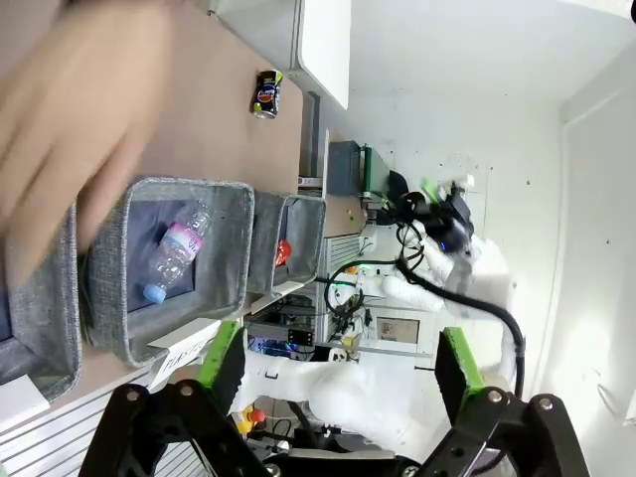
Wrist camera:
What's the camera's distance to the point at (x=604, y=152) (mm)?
2062 mm.
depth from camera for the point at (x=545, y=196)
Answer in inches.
114.9 in.
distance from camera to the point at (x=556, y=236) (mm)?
2895 mm.
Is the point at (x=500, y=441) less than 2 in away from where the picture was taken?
No.
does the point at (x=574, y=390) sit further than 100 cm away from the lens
Yes.
